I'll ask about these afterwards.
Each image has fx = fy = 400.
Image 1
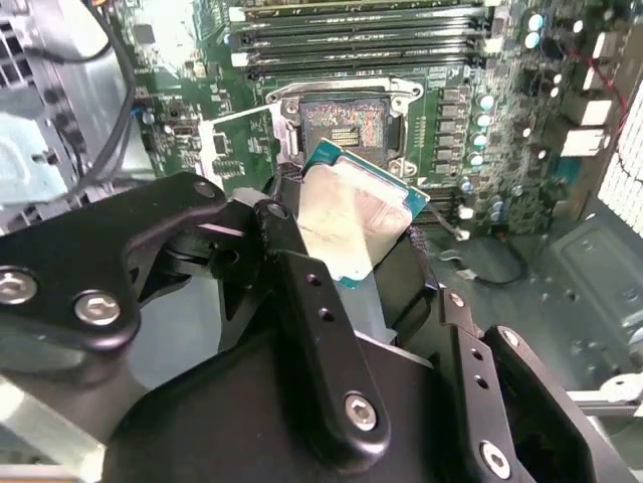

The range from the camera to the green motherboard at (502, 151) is 28.2 centimeters.
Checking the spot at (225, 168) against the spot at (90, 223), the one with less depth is the spot at (90, 223).
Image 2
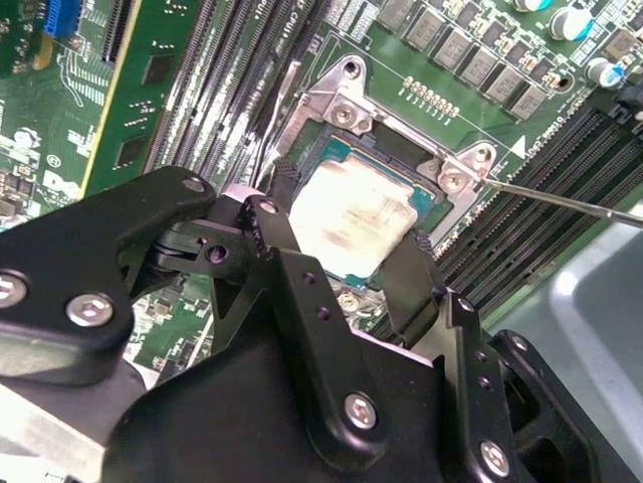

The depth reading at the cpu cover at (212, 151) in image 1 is 28.4 centimeters.
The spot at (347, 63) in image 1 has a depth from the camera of 24.7 centimeters.
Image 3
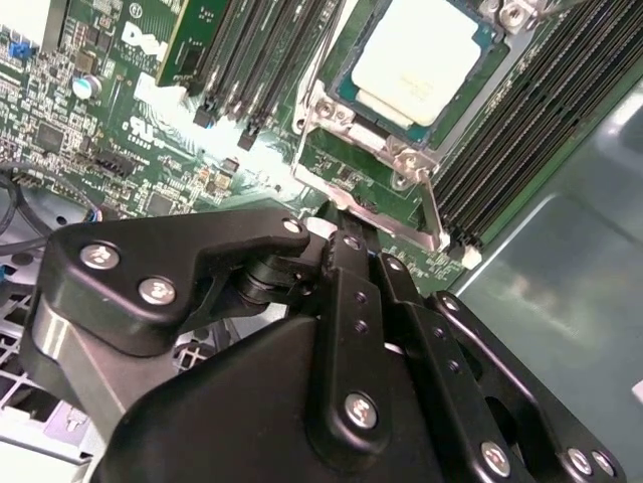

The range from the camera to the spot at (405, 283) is 12.3 centimeters.
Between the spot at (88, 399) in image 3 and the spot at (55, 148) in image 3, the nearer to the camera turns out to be the spot at (88, 399) in image 3.
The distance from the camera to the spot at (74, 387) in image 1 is 5.7 centimeters.
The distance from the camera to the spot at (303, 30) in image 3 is 16.4 centimeters.
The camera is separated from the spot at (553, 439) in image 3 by 8.2 centimeters.
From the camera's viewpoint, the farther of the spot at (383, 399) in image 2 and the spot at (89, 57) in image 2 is the spot at (89, 57) in image 2.
